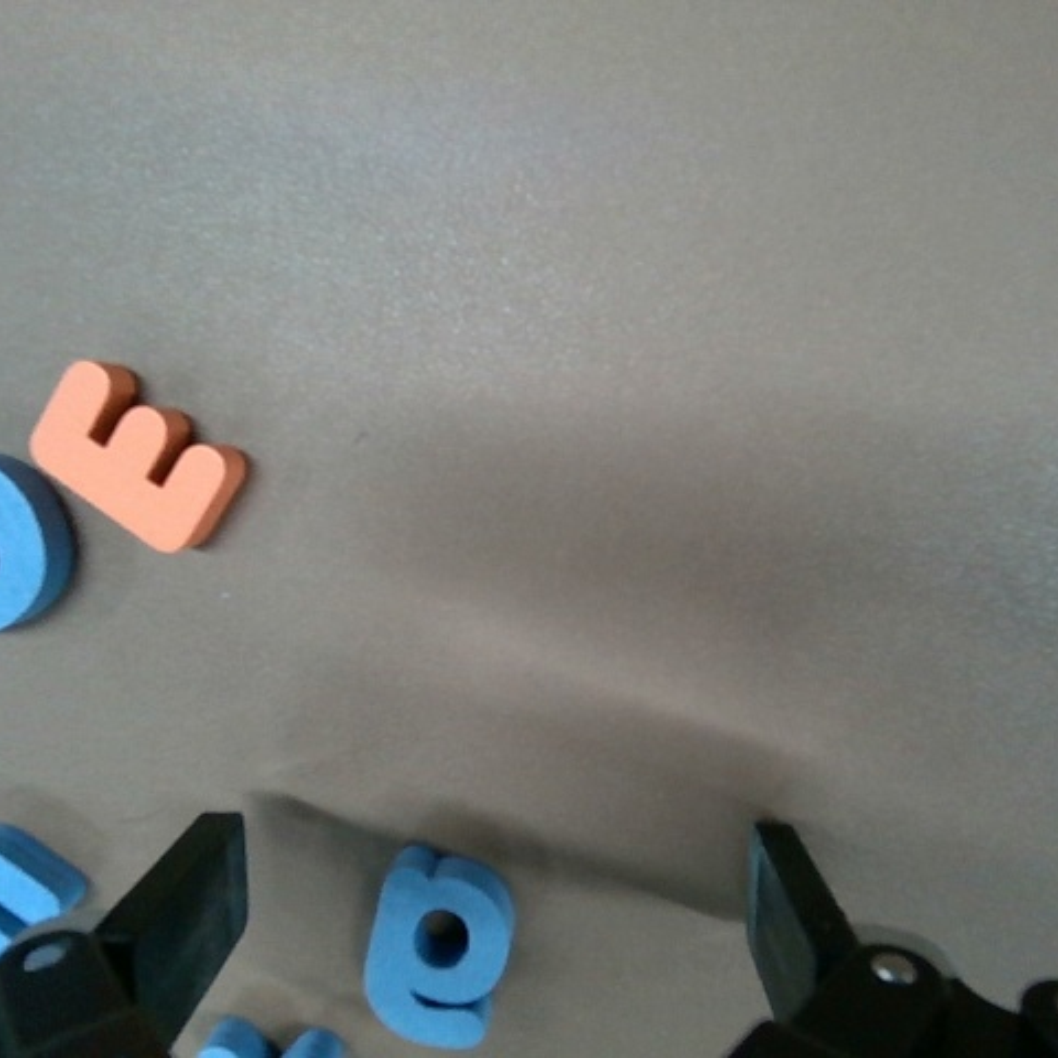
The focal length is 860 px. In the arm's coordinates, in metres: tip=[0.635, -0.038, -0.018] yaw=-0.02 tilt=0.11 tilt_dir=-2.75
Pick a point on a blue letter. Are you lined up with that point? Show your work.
Blue letter: pixel (435, 944)
Spot straight below the gripper: (497, 861)
Gap right in the image ≈ -0.010 m
Gap up in the image ≈ -0.010 m
Image right, in the arm's axes = (cos(yaw), sin(yaw)) = (cos(-0.02), sin(-0.02)) = (1.000, -0.020)
Image up, in the arm's axes = (-sin(yaw), cos(yaw)) = (0.020, 1.000)
Move = gap right * image right + gap up * image up = -0.010 * (1.000, -0.020) + (-0.010) * (0.020, 1.000) = (-0.010, -0.010) m
Target = tip + move = (0.635, -0.038) + (-0.010, -0.010) = (0.625, -0.048) m
Distance to move = sqrt((-0.010)^2 + (-0.010)^2) = 0.014 m
Lined up (within 0.02 m)? 0.014 < 0.02, so yes
